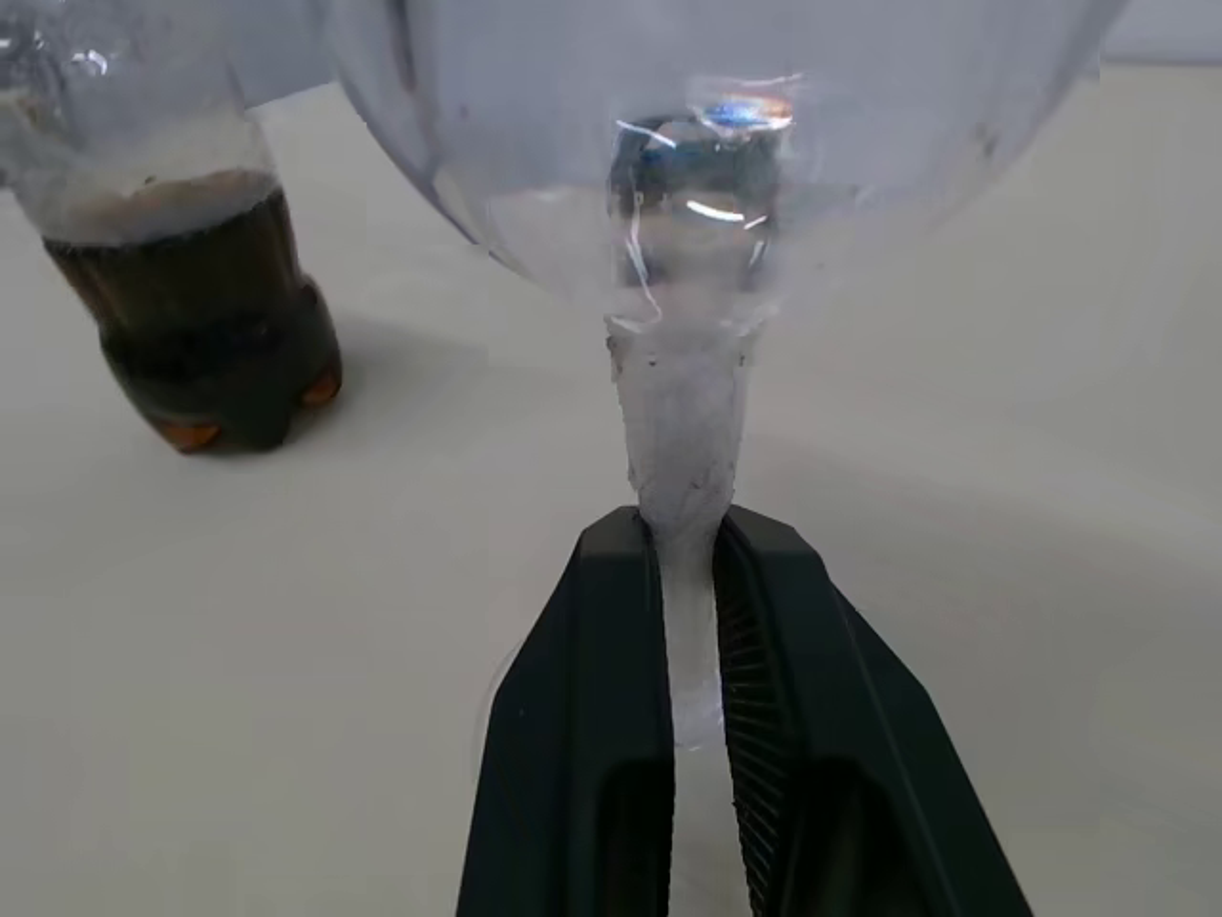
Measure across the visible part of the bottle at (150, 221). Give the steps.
Real span ≈ 6.0 cm
Edge pixels: (56, 261), (274, 169)
Span in pixels = sqrt((274 - 56)^2 + (261 - 169)^2) = 237 px
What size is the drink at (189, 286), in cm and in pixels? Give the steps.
Real span ≈ 7.5 cm
Edge pixels: (149, 179), (250, 447)
Span in pixels = sqrt((250 - 149)^2 + (447 - 179)^2) = 286 px
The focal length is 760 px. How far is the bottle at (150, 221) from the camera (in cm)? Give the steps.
Depth = focal length * real span / span in pixels = 760 * 6.0 / 237 = 19.2 cm
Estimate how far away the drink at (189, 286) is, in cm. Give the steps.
Depth = focal length * real span / span in pixels = 760 * 7.5 / 286 = 19.9 cm
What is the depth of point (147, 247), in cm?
18.9
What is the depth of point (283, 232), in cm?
21.0
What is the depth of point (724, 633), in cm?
8.6
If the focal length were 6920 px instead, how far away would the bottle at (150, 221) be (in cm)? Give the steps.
Depth = focal length * real span / span in pixels = 6920 * 6.0 / 237 = 175.2 cm
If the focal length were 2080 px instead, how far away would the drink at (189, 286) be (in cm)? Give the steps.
Depth = focal length * real span / span in pixels = 2080 * 7.5 / 286 = 54.5 cm
